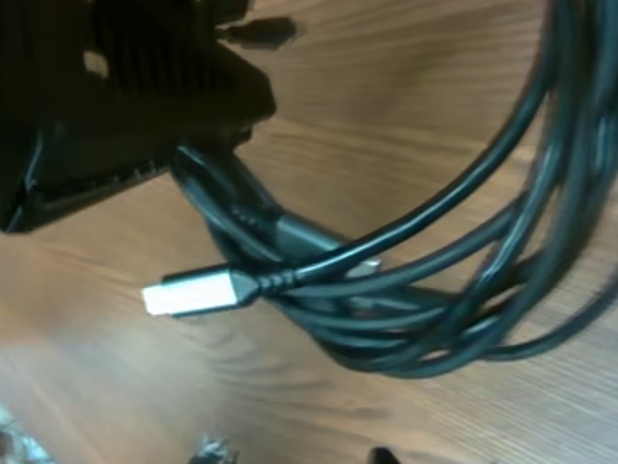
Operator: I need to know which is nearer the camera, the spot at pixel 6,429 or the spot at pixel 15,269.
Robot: the spot at pixel 15,269
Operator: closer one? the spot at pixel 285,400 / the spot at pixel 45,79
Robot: the spot at pixel 45,79
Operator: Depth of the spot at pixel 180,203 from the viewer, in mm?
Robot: about 476 mm
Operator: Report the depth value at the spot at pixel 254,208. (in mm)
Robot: about 175 mm
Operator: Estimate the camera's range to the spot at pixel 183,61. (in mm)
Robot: about 158 mm
